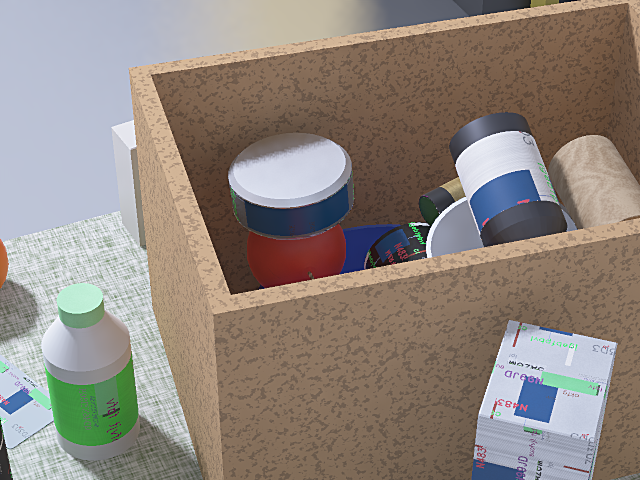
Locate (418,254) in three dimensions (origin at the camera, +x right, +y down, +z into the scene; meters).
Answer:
(0.068, 0.010, 0.956)

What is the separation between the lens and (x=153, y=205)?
952 millimetres

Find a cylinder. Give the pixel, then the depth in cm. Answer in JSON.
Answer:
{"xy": [594, 182], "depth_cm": 89.1}

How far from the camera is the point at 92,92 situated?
256.2cm

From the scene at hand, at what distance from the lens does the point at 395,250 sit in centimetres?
96.6

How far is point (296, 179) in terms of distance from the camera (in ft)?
3.08

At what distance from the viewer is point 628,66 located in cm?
103.8

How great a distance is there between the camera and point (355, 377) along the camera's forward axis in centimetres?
82.0

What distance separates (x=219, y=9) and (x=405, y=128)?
1823mm

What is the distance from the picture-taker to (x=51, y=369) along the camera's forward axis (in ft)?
3.03

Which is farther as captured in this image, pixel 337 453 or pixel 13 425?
pixel 13 425

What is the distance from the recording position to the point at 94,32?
272.7 cm

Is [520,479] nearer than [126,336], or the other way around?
[520,479]

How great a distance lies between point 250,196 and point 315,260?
6.9 centimetres

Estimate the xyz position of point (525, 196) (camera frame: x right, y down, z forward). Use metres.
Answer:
(0.128, -0.027, 0.870)

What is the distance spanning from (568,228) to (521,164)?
7.4 centimetres

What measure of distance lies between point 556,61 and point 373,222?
0.608ft

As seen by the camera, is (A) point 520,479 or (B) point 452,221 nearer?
(A) point 520,479
